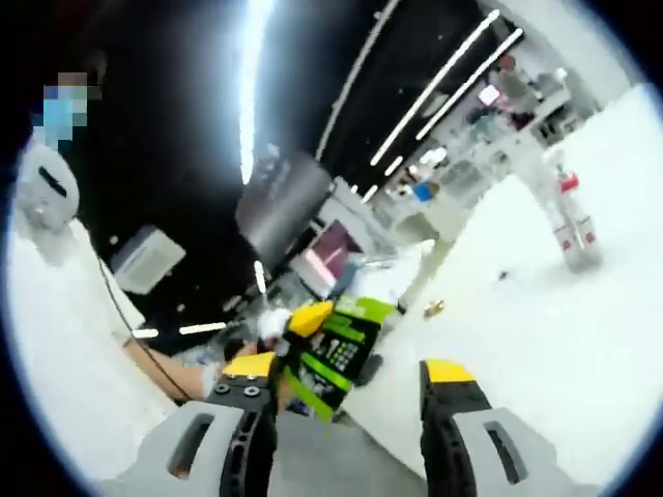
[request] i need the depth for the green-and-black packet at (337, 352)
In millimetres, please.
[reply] ~167mm
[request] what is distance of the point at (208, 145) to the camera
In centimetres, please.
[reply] ~174.4cm
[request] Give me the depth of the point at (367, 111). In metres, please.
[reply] ~3.283m
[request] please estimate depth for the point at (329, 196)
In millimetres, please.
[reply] ~656mm
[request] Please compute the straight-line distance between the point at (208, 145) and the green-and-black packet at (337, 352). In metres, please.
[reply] ~2.469m
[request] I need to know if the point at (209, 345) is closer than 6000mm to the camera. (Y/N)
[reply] Y
